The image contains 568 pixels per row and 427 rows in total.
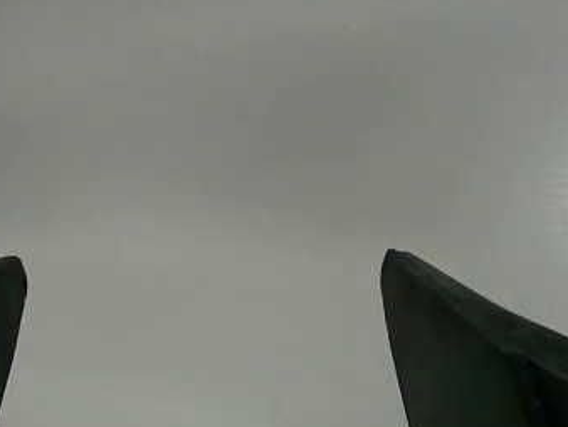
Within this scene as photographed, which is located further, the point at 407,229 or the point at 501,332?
the point at 407,229

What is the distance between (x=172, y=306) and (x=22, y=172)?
0.169 meters

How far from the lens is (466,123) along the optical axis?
0.351 meters

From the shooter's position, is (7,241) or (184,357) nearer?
(184,357)

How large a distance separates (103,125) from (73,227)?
7.4 cm

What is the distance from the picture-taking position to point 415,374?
129 millimetres

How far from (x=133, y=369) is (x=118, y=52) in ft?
0.714

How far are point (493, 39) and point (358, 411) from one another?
20.4 centimetres

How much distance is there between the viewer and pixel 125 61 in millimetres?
455

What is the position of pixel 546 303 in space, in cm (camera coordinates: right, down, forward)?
(12.1, 4.1, 31.9)

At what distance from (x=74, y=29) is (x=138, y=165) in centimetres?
13.3

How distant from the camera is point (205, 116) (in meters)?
0.417

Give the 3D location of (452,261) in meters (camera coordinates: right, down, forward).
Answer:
(0.083, 0.023, 0.340)

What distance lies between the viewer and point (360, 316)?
1.157ft

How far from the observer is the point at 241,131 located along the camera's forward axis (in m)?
0.404

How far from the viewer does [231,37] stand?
1.382ft

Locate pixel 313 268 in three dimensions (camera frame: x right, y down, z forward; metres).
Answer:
(0.015, 0.030, 0.368)

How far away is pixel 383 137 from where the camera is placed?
36.7 cm

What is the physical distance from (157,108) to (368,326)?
7.85 inches

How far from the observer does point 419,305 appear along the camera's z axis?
0.416 ft

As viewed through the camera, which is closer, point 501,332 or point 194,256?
point 501,332

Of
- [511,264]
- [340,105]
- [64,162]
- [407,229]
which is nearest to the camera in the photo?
[511,264]

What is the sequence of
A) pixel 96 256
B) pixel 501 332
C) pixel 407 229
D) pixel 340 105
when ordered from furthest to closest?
1. pixel 96 256
2. pixel 340 105
3. pixel 407 229
4. pixel 501 332
